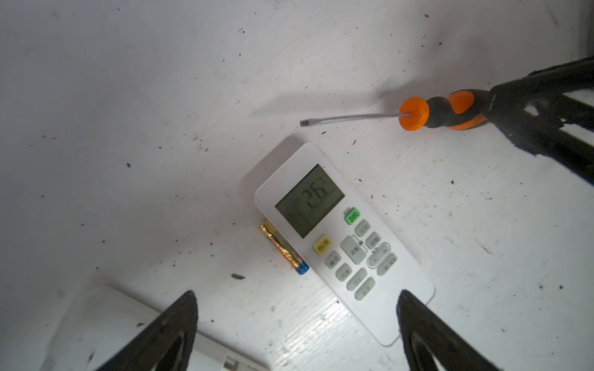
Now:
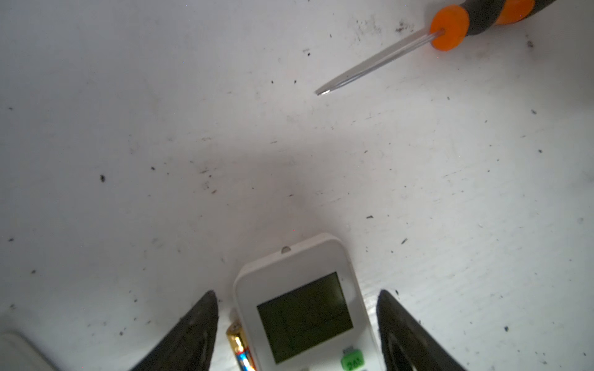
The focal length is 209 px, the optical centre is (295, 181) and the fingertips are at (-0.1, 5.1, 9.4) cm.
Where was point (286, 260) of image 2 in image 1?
[281, 168]
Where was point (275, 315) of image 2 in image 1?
[289, 208]
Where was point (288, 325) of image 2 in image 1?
[300, 211]
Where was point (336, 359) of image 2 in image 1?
[341, 219]
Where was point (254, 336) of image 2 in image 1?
[279, 225]
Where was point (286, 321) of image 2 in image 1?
[298, 210]
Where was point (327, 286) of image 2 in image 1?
[316, 176]
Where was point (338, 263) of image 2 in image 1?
[317, 157]
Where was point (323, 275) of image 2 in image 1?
[310, 170]
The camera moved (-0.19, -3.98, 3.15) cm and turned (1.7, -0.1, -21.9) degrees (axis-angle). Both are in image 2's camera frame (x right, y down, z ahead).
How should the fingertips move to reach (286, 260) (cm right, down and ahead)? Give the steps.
In image 1: (281, 168)
Lens distortion: small
Corrected for the turn = (281, 168) rotated by (-1.7, 0.1, 21.9) degrees = (286, 170)
Disparity in y = 170 − 260 = -90 px
Pixels from centre = 170 − 181 = -11 px
Depth = (focal length × move down − pixels from centre × move ahead) ÷ disparity = (209 × (-3.98) − (-11) × 3.15) ÷ (-90) = (-831.82 − (-34.65)) ÷ (-90) = -797.17 ÷ (-90) = 8.9 cm
Right of the camera ≈ -0.4 cm
Down from the camera ≈ 3.1 cm
Offset = (right, down, depth) − fingertips = (-0.4, 3.1, 8.9) − (-0.1, 5.1, 9.4) = (-0.3, -2.0, -0.5) cm
Between the fingers? no
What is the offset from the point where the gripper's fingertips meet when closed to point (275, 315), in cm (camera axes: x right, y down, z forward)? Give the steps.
In image 1: (289, 208)
Lens distortion: small
Corrected for the turn = (289, 208) rotated by (-1.7, 0.1, 21.9) degrees = (278, 210)
Disparity in y = 210 − 315 = -105 px
Pixels from centre = 210 − 181 = 29 px
Depth = (focal length × move down − pixels from centre × move ahead) ÷ disparity = (209 × (-3.98) − 29 × 3.15) ÷ (-105) = (-831.82 − 91.35) ÷ (-105) = -923.17 ÷ (-105) = 8.8 cm
Right of the camera ≈ -0.8 cm
Down from the camera ≈ 5.3 cm
Offset = (right, down, depth) − fingertips = (-0.8, 5.3, 8.8) − (-0.1, 5.1, 9.4) = (-0.7, 0.2, -0.6) cm
Between the fingers? yes
